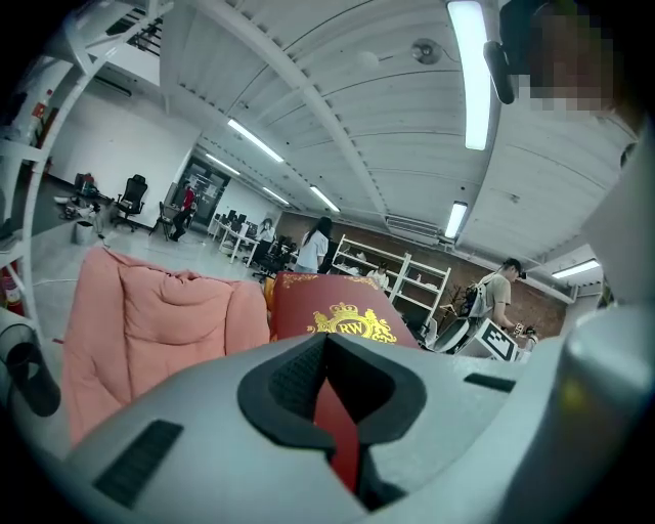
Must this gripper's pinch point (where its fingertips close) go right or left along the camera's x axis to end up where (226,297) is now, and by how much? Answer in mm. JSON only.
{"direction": "left", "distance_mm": 381}

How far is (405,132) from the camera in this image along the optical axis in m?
1.470

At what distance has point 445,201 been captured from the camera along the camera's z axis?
2301mm

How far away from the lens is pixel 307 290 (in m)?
0.213

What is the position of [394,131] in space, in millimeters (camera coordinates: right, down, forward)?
(878, -1635, 1539)

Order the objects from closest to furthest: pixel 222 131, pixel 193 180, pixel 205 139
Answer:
pixel 222 131
pixel 205 139
pixel 193 180

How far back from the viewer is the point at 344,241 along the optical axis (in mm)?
4775

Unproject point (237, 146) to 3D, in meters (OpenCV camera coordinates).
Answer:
(-2.290, -2.947, 3.185)

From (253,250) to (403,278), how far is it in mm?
3820

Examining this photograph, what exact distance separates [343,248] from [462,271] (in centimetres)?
337.4

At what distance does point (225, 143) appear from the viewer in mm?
3144

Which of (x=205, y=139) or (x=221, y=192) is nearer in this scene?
(x=205, y=139)

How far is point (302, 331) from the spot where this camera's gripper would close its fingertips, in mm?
71

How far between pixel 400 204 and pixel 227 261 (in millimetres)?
4308

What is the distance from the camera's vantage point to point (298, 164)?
10.898ft

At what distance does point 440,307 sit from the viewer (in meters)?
2.998

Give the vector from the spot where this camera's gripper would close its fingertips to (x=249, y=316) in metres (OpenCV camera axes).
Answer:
(-0.293, 0.161, 0.414)

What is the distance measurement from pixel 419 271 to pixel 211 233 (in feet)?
20.202

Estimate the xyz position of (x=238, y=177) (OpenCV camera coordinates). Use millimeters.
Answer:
(-2786, -2639, 4252)

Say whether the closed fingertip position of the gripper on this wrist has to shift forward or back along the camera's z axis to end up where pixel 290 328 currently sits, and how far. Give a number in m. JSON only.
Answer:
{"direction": "forward", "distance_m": 0.056}

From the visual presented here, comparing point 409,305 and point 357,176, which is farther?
point 409,305

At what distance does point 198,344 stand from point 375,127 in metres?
2.592

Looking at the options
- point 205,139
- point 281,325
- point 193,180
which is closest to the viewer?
point 281,325

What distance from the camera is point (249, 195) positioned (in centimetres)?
458.9

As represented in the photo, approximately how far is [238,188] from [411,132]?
16.140 ft

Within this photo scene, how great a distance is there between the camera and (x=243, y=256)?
3928 millimetres
